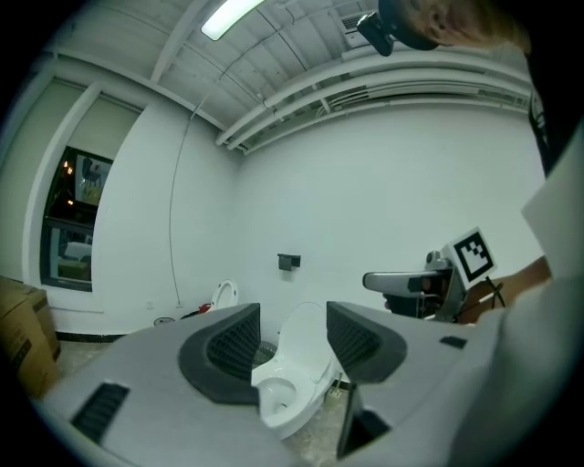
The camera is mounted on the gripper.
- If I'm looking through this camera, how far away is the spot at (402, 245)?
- 0.767m
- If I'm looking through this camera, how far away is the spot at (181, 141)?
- 1.206m
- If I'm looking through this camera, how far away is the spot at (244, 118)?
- 1.232m
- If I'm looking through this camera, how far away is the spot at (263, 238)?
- 1.434m
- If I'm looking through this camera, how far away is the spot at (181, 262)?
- 1.288m
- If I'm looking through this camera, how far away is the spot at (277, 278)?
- 1.254m
